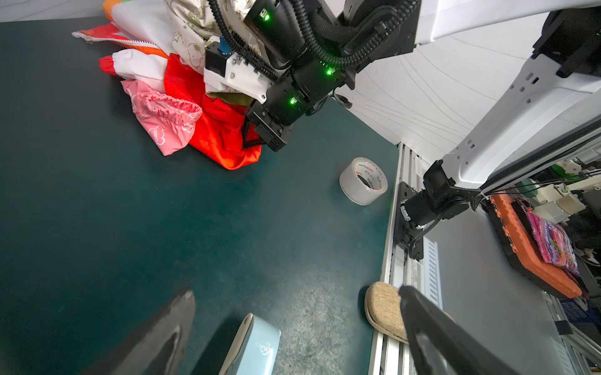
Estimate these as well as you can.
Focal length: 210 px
Q: Work out how far left or right the cloth at (228, 136) is from the claw. A rough figure will do. Tell me briefly.
A: Around 11cm to the left.
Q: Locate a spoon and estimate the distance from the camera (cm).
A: No spoon in view, so I can't say.
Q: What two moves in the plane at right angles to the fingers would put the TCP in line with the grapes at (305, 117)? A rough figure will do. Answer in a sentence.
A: The camera can't see the grapes from here.
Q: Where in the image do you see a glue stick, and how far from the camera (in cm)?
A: I can't spot any glue stick.
